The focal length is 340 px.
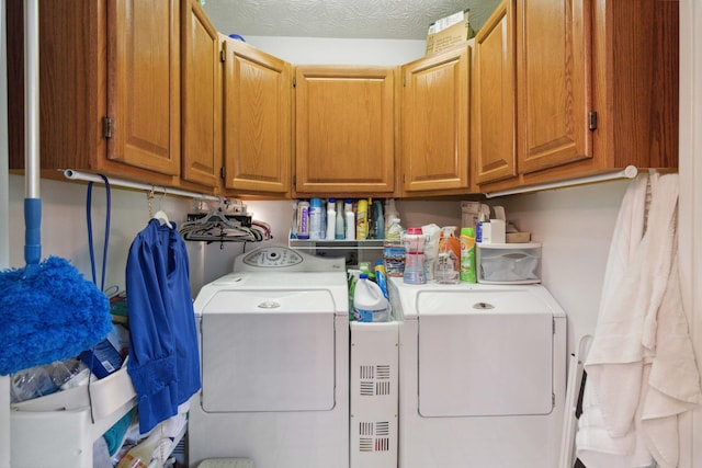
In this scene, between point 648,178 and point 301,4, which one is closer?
point 648,178

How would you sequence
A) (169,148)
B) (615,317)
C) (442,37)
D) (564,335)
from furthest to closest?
(442,37)
(564,335)
(169,148)
(615,317)

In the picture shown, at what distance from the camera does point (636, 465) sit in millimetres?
1010

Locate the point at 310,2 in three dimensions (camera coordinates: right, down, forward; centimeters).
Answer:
(-23, -135, 200)

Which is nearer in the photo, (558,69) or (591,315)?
(558,69)

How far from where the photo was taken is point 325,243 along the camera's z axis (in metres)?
2.35

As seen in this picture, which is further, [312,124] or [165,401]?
[312,124]

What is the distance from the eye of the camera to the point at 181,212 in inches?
80.8

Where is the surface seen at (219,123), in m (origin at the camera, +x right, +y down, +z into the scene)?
(-0.66, -0.56, 1.73)

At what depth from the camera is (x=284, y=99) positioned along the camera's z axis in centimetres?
201

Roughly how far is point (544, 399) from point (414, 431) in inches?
23.6

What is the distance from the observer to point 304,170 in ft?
6.64

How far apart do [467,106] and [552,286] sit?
1020 mm

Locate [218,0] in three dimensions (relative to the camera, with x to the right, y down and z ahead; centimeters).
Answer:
(-77, -136, 199)

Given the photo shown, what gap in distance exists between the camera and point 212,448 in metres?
1.53

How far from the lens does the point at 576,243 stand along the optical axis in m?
1.52

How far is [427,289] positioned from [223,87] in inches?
57.7

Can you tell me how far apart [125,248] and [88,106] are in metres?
0.78

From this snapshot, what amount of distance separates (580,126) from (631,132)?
12 cm

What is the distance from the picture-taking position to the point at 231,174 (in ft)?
5.92

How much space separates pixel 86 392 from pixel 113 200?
32.5 inches

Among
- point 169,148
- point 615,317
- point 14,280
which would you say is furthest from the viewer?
point 169,148

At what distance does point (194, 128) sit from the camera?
56.7 inches
